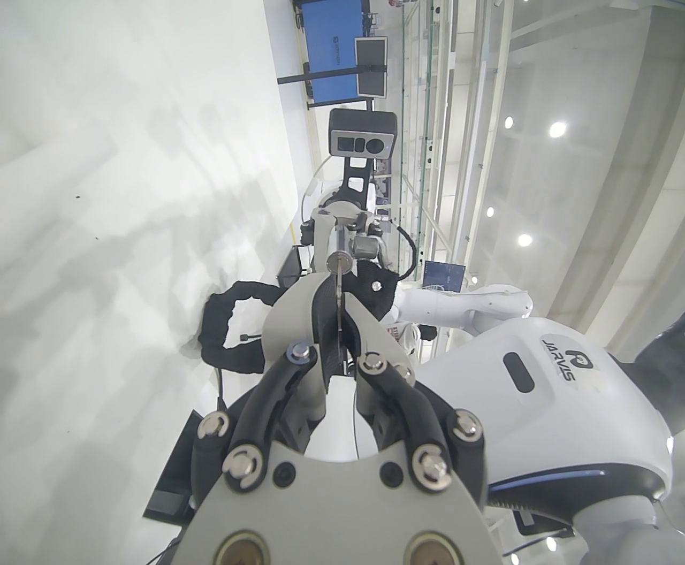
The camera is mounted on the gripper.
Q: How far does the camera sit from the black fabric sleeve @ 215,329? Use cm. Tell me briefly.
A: Close to 26.3 centimetres.
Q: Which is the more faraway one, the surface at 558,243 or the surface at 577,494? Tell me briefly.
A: The surface at 558,243 is the more distant one.
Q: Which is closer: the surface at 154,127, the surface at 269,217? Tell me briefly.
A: The surface at 154,127, by the look of it.
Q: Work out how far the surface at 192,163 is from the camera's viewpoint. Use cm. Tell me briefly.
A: The surface at 192,163 sits about 26.6 centimetres away.
